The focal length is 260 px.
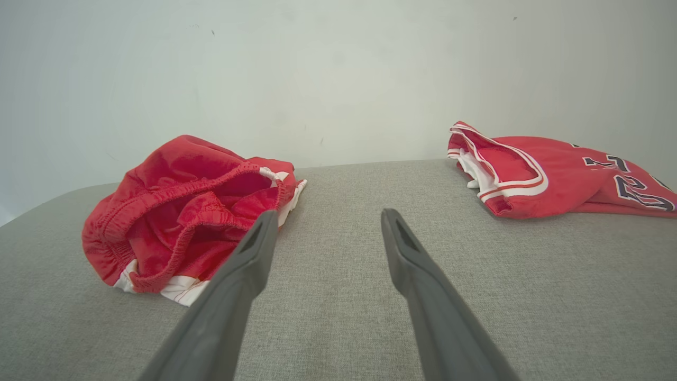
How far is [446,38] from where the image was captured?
485 mm

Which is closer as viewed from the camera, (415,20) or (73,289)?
(73,289)

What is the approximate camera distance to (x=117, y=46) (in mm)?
544

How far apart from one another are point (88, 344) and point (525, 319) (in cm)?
33.7

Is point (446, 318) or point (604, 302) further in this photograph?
point (604, 302)

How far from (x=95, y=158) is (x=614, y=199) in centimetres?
105.5

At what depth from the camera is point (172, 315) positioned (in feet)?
0.69

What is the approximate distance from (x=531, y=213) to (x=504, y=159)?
100 millimetres

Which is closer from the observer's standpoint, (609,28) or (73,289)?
(73,289)

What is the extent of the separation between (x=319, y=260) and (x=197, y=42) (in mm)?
564

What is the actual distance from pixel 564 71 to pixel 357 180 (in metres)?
0.48

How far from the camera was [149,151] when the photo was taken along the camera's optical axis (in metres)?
0.66

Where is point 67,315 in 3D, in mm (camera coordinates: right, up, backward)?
(-249, -96, -222)

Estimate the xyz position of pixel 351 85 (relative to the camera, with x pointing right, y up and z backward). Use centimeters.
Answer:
(2.3, 26.0, -54.1)

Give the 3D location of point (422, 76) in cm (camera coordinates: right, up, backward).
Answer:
(16.5, 27.0, -52.0)

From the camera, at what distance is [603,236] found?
0.785ft

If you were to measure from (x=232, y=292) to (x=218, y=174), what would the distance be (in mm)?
210

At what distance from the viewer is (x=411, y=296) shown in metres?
0.08

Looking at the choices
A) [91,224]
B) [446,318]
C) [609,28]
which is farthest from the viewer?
[609,28]

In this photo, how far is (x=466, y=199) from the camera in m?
0.31

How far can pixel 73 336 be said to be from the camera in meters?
0.20

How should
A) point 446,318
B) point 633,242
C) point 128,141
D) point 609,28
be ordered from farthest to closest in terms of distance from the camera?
point 128,141 → point 609,28 → point 633,242 → point 446,318

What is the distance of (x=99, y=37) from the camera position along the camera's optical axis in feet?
1.77
